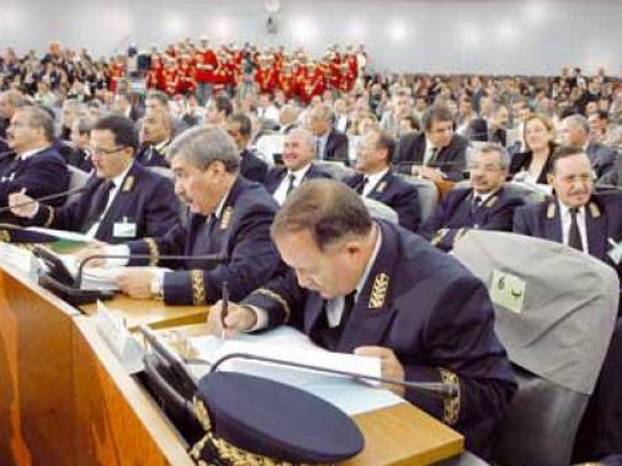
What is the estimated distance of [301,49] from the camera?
17.3m

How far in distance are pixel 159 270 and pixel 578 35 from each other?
53.7 ft

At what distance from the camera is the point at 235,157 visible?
90.6 inches

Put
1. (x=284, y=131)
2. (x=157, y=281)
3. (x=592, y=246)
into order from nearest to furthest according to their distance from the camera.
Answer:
(x=157, y=281) < (x=592, y=246) < (x=284, y=131)

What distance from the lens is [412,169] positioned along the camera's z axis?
17.0 ft

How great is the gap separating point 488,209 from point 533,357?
188 cm

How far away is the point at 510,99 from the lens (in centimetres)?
1361

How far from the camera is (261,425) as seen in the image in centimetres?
95

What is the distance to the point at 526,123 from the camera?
4851 millimetres

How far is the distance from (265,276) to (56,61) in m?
14.6

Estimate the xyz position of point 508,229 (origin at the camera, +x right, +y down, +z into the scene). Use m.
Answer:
(0.94, -0.02, 3.41)

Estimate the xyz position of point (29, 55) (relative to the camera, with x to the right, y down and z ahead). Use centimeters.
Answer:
(-628, -397, 1599)

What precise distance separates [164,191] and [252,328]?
138 cm

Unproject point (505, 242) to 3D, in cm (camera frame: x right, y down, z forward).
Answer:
(50, 3, 183)

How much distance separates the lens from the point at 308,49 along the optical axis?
1917cm

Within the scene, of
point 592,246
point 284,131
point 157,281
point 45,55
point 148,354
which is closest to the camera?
point 148,354

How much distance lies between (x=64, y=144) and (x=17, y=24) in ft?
46.8

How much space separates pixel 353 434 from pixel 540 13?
1759 cm

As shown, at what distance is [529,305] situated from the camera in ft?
5.68

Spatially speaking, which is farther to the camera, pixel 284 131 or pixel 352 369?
pixel 284 131

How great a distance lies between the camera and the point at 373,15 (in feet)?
61.5

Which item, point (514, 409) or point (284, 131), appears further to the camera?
point (284, 131)

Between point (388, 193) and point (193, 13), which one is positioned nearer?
point (388, 193)
